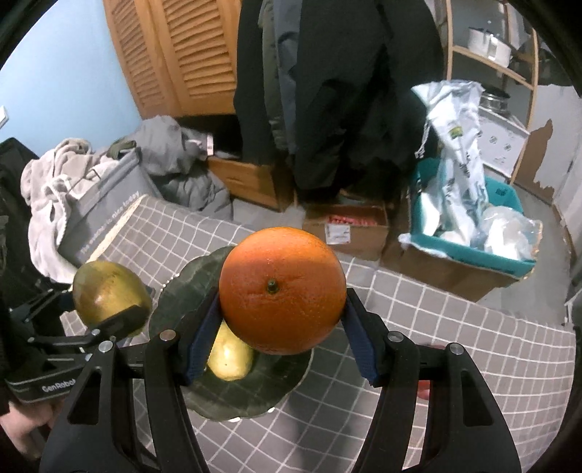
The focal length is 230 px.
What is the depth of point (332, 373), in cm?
22.7
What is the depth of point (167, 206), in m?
0.460
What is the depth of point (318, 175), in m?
0.498
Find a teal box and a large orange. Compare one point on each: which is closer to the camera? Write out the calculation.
Teal box: pixel (465, 255), depth ≈ 33.6 cm
Large orange: pixel (282, 286), depth ≈ 8.8 cm
Comparison: 8.8 < 33.6
Closer: large orange
